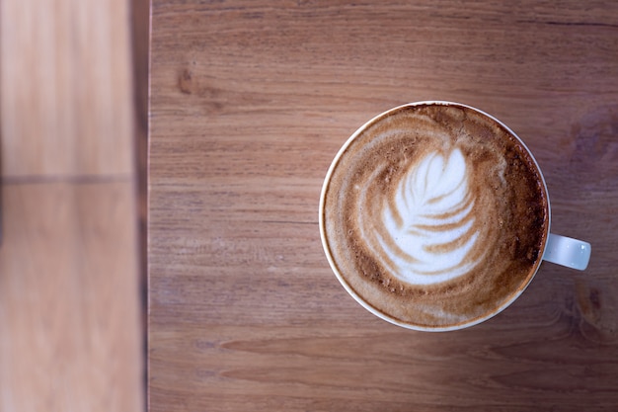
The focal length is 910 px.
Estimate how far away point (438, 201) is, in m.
0.394
